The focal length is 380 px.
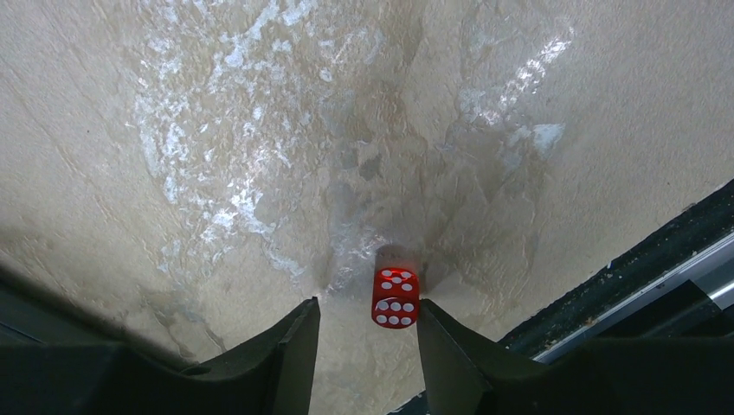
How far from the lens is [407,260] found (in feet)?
0.498

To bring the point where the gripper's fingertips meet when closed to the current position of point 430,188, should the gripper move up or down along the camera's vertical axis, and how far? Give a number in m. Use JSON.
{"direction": "up", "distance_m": 0.044}

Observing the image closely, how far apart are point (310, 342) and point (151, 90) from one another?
9.8 cm

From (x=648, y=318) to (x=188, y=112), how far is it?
20.6 cm

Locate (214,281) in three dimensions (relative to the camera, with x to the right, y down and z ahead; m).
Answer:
(-0.068, 0.030, 0.160)

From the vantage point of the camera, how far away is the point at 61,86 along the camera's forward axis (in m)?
0.124

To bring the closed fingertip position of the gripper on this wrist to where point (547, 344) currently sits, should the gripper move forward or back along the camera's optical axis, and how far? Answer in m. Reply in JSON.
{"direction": "forward", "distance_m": 0.043}

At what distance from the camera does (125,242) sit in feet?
0.500

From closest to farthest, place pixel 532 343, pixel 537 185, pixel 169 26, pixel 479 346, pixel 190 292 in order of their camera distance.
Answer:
pixel 479 346
pixel 169 26
pixel 537 185
pixel 190 292
pixel 532 343

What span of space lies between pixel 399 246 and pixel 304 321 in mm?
53

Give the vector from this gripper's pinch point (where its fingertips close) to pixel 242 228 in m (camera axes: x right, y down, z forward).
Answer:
(-0.049, -0.029, 0.001)

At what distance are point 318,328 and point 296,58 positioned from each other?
0.305ft

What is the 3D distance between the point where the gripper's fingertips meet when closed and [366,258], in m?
0.018

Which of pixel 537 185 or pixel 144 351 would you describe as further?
pixel 144 351

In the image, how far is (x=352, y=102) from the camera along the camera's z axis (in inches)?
4.85

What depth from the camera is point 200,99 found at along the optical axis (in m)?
0.125

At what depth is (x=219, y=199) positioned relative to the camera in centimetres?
14.2

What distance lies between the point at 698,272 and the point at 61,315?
281 mm

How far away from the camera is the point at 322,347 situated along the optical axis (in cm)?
17.6

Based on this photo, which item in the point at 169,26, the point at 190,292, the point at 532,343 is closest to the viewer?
the point at 169,26

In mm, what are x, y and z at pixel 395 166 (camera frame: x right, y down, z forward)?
(8, -16, 133)

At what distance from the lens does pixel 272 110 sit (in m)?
0.125

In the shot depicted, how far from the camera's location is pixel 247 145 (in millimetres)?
131

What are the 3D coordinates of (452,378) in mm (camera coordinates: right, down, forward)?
(18, 37, 84)

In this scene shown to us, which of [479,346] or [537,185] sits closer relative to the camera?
[479,346]

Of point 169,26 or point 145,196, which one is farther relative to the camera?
point 145,196

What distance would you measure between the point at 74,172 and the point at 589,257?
20.0cm
